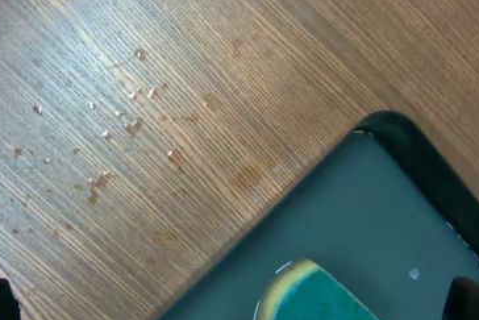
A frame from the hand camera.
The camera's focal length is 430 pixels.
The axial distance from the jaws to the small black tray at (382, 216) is 16.9 cm.
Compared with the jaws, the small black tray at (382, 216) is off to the right.
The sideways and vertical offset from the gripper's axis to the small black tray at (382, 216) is 10.2 cm right and 9.4 cm down.
